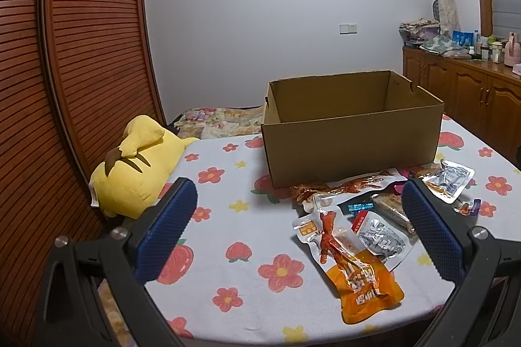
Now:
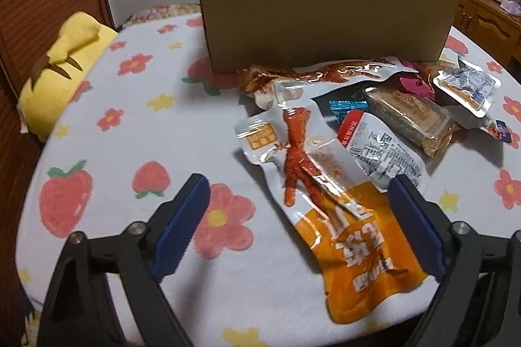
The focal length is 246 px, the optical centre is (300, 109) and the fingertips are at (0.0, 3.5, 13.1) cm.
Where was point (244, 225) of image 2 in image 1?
[297, 274]
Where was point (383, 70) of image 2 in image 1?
[384, 181]
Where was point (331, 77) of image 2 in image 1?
[350, 190]
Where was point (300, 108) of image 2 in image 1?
[330, 211]
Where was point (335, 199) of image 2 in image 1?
[348, 259]
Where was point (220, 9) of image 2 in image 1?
[279, 150]
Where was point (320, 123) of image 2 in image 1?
[341, 219]
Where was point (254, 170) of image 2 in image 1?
[303, 246]
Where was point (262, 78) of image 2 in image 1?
[306, 192]
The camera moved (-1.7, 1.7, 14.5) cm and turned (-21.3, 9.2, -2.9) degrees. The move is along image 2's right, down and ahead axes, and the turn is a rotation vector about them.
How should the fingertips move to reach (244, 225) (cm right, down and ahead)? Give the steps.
In image 1: (297, 274)
Lens distortion: too large to triangulate
Depth by eye ≈ 14.6 cm
Right of the camera ≈ -3.7 cm
Down from the camera ≈ 7.6 cm
From the fingertips = (right, down, depth) - fingertips = (-3.7, 7.6, 14.6) - (0.0, 3.5, 13.1) = (-3.7, 4.1, 1.5) cm
Between the fingers? no
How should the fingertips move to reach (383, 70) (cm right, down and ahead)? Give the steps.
In image 1: (384, 181)
Lens distortion: too large to triangulate
Depth by eye ≈ 23.5 cm
Right of the camera ≈ 8.3 cm
Down from the camera ≈ -3.9 cm
From the fingertips = (right, down, depth) - fingertips = (8.3, -3.9, 23.5) - (0.0, 3.5, 13.1) = (8.3, -7.4, 10.4) cm
Between the fingers? no
